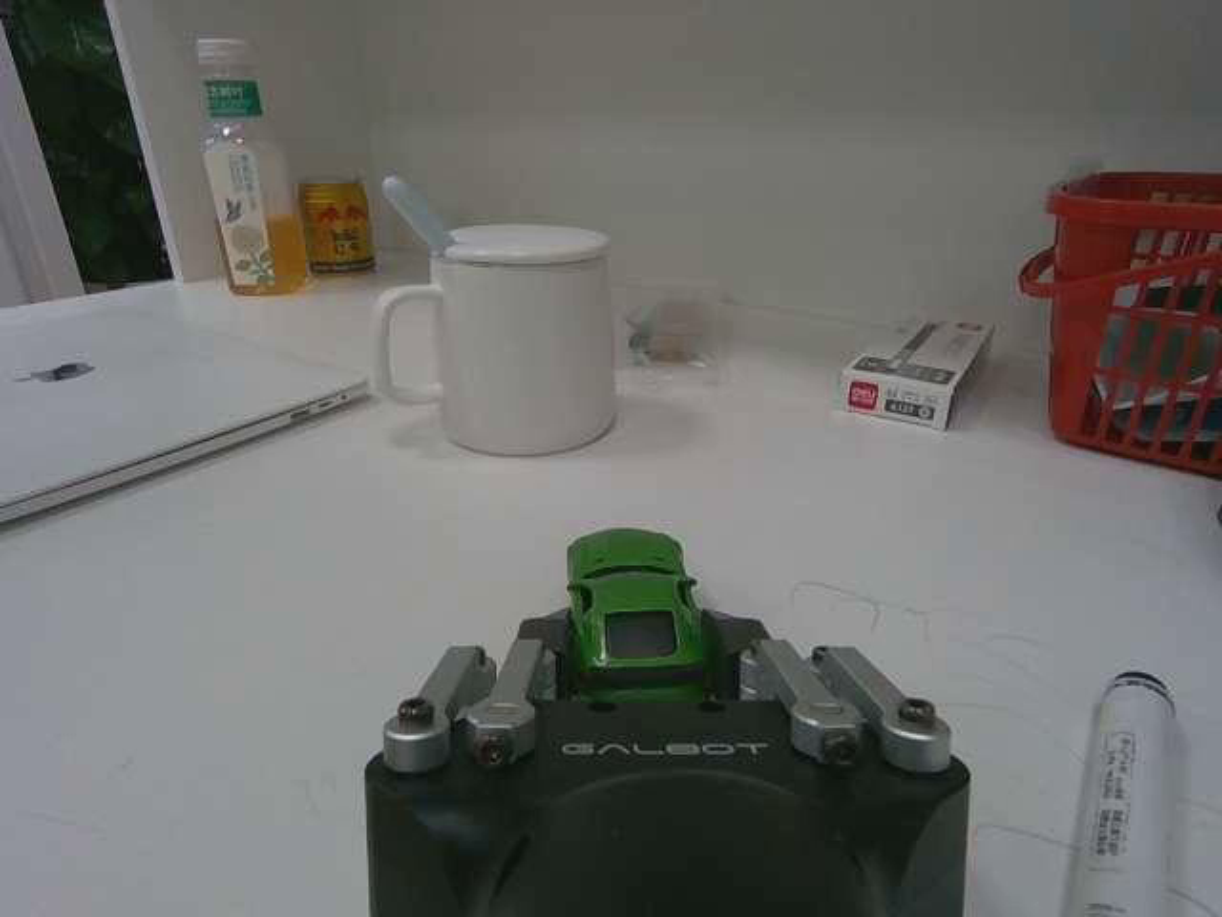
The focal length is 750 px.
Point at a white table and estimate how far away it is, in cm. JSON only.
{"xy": [270, 574], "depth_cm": 26.9}
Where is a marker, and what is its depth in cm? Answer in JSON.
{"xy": [1117, 795], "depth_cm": 16.8}
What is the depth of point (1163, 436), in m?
0.335
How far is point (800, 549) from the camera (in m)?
0.282
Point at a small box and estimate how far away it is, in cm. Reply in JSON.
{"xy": [917, 373], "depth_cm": 39.4}
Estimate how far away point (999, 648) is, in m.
0.230
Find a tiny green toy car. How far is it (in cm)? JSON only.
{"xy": [629, 597], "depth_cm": 20.3}
